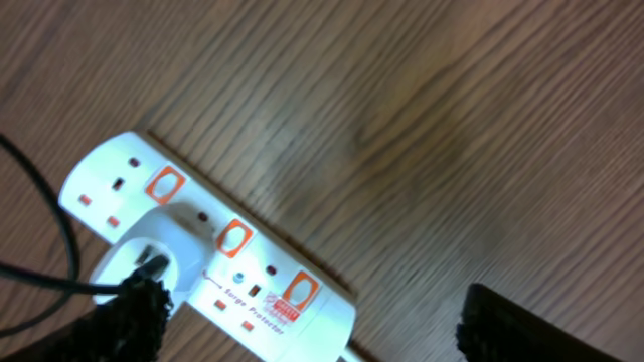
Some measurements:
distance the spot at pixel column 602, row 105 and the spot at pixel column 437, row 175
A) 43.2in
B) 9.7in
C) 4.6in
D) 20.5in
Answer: C
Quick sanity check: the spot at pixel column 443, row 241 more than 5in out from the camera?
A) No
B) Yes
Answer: B
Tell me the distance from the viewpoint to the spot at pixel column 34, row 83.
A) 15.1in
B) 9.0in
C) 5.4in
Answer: B
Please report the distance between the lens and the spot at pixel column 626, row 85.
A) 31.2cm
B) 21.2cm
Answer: B
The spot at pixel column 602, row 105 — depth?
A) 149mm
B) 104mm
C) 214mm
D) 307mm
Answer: C
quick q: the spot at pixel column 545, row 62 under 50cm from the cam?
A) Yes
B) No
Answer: A
